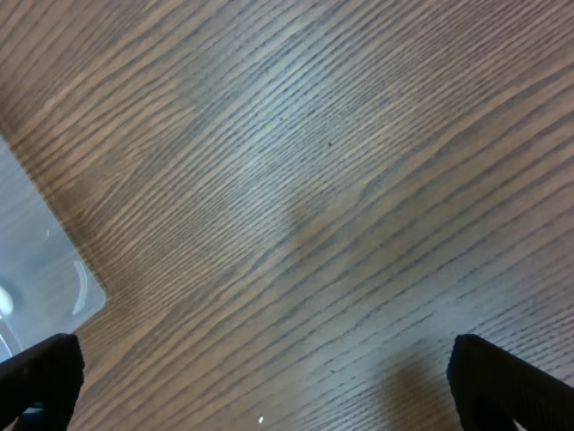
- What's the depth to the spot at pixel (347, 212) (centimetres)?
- 23.2cm.
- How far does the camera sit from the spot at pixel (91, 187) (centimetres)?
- 25.5cm.
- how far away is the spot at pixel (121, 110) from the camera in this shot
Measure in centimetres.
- 24.4cm.
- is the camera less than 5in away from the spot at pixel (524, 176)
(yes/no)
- No.
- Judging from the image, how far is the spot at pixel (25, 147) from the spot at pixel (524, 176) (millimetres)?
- 314mm.
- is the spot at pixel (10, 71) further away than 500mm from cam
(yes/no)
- No.
